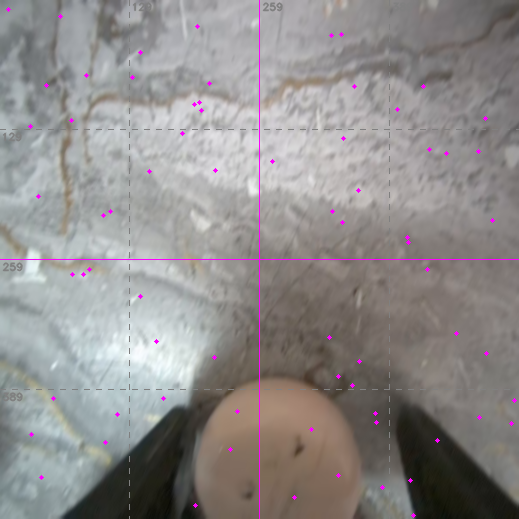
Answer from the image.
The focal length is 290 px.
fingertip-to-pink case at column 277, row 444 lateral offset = 6 mm left
